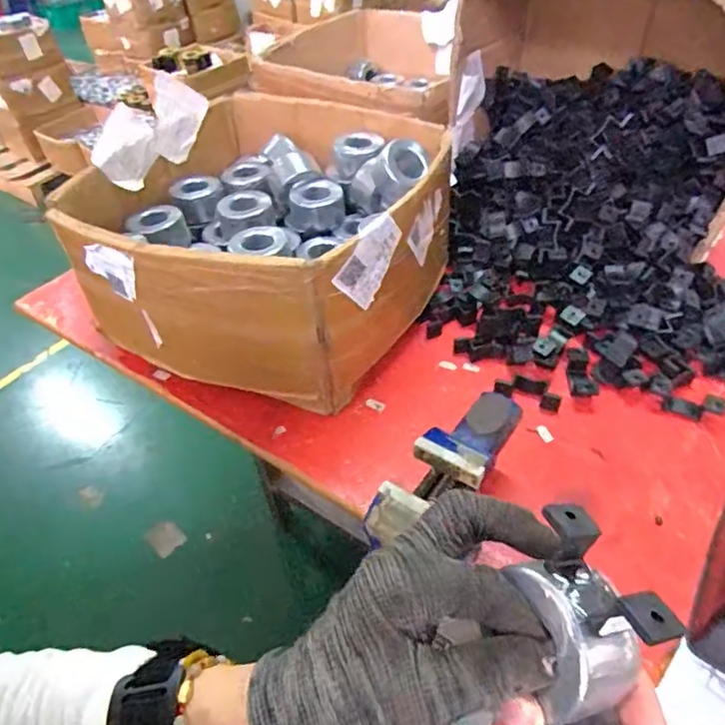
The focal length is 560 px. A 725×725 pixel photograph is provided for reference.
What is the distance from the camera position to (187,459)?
1482 millimetres

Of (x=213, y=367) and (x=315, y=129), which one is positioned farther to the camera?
(x=315, y=129)

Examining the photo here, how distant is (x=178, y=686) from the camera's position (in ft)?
0.836

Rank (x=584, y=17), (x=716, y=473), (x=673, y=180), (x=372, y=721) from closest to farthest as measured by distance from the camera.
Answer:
(x=372, y=721)
(x=716, y=473)
(x=673, y=180)
(x=584, y=17)

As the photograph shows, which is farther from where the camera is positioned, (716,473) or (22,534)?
(22,534)

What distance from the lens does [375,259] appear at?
493 millimetres

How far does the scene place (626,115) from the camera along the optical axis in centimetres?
68.2

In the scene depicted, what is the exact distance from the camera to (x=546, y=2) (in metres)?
0.685

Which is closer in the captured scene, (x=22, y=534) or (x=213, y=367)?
(x=213, y=367)

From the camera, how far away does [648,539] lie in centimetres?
44.3

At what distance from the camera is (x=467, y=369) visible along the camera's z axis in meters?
0.593

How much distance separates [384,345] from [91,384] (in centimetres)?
133.1

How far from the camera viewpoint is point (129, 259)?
489 mm

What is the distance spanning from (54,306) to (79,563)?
899 mm

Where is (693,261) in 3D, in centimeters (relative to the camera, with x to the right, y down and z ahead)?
(37.1, -11.4, 62.8)

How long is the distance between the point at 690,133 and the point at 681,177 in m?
0.057

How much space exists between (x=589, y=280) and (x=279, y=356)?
359 millimetres

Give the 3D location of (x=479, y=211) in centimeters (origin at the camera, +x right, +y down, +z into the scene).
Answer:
(14.7, -19.0, 70.4)

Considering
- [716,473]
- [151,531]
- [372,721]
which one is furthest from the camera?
[151,531]

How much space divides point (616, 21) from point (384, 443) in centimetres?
61.2

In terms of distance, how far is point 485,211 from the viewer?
0.700 meters

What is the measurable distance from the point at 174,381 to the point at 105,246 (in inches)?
6.27

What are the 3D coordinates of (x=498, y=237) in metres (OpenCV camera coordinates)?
(0.167, -0.154, 0.689)
